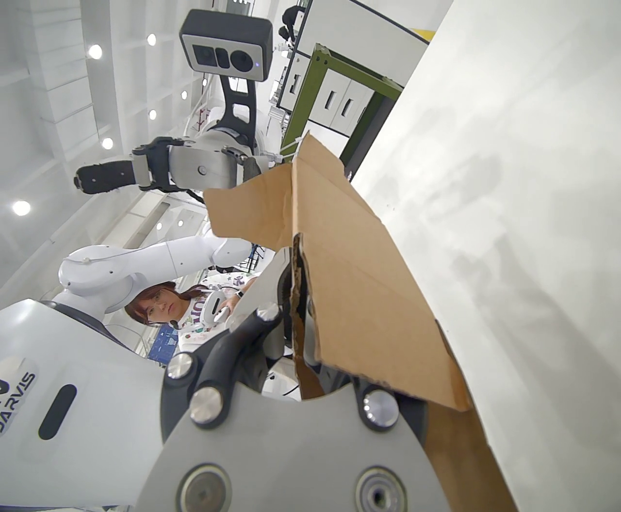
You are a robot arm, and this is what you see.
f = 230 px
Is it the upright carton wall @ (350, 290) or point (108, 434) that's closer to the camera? The upright carton wall @ (350, 290) is nearer.
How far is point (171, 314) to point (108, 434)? Approximately 68.9 cm.
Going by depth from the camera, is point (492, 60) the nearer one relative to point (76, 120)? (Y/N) Y
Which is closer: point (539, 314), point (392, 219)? Point (539, 314) is nearer.
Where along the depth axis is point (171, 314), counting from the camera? Its depth is about 93.1 cm.
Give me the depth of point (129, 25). It's about 348.2 cm away.
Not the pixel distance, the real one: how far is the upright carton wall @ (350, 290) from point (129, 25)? I'd say 577.3 cm.
